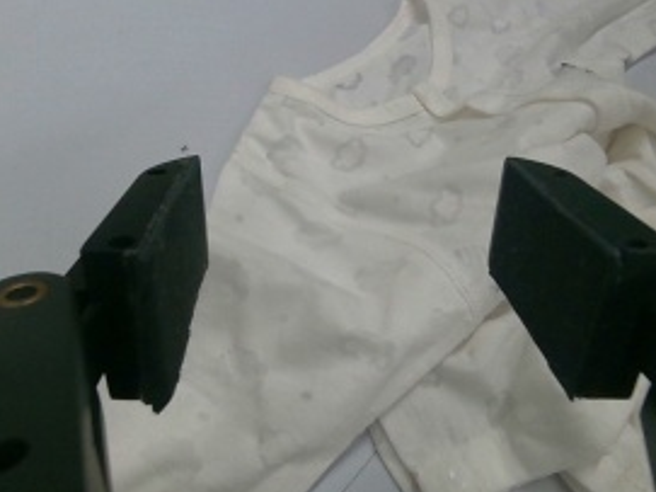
Is it the point at (456, 405) or the point at (395, 73) that's closer to the camera? Answer: The point at (456, 405).
Seen from the camera, which is farther off, the point at (574, 44) or the point at (42, 37)? Answer: The point at (574, 44).
is the point at (347, 88) nearer to camera compared to the point at (332, 456)
Answer yes or no. Answer: No.
